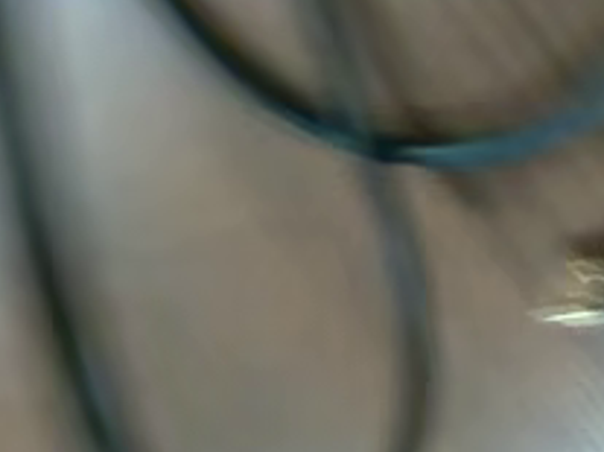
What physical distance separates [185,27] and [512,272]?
9.3cm

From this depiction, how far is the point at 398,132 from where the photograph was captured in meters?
0.198

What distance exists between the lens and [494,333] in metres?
0.201

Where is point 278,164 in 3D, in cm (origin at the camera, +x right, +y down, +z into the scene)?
(-0.5, -1.4, 21.9)

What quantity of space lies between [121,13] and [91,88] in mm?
24

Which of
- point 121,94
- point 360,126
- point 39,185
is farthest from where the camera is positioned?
point 39,185

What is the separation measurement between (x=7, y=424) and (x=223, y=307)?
11.4cm

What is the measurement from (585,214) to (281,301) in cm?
8.2

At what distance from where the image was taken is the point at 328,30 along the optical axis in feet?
0.658

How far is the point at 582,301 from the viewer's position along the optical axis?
186mm

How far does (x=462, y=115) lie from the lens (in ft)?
0.619

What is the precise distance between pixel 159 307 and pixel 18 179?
55mm

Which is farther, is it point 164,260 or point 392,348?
point 164,260

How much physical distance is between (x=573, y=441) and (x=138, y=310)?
123 millimetres

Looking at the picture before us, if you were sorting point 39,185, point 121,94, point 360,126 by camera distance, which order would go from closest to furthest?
point 360,126 → point 121,94 → point 39,185

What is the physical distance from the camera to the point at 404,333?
214 millimetres

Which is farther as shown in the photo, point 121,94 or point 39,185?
point 39,185

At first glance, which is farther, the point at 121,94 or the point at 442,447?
the point at 121,94

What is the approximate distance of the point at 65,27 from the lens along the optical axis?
244 millimetres

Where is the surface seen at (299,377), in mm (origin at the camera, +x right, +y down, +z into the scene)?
(0, 38, 237)

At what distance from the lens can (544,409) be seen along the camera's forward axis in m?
0.199

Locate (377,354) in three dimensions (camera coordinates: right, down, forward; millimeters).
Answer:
(18, 30, 221)

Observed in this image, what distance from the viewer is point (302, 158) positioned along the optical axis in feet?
0.706
